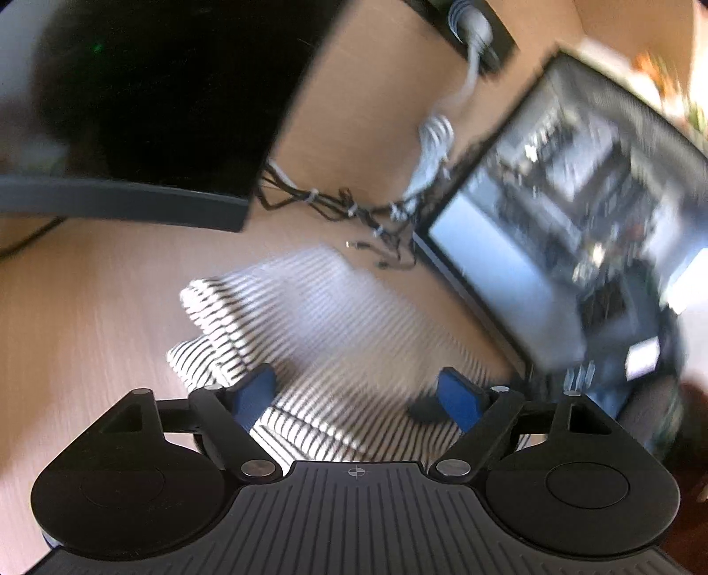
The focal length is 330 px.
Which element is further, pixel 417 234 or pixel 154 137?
pixel 417 234

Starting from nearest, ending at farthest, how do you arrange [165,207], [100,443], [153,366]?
[100,443] → [165,207] → [153,366]

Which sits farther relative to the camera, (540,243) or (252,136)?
(540,243)

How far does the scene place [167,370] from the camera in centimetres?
17.2

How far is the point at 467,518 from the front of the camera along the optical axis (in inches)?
1.86

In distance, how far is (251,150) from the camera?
14.2cm

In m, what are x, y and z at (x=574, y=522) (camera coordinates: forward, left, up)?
(0.040, -0.040, -0.041)

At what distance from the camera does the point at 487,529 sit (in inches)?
1.73

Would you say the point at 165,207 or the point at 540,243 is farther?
the point at 540,243

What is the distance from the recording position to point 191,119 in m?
0.116

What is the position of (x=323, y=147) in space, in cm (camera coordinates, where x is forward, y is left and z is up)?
(38.5, 3.3, 18.2)

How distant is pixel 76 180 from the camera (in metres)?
0.099

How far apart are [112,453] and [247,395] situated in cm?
5.4

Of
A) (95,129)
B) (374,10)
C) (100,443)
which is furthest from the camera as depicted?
(374,10)

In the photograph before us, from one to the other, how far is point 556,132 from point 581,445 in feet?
1.448

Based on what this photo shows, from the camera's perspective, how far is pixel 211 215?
0.150 m

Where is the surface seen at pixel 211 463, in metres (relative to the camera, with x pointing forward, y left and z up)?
(0.061, 0.030, -0.036)

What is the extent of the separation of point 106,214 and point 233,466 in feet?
0.401

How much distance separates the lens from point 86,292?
0.168 metres

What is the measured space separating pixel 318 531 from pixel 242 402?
0.064 metres

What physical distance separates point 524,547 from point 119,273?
254mm

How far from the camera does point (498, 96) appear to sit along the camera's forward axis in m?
0.438

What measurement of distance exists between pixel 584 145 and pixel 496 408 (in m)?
0.416
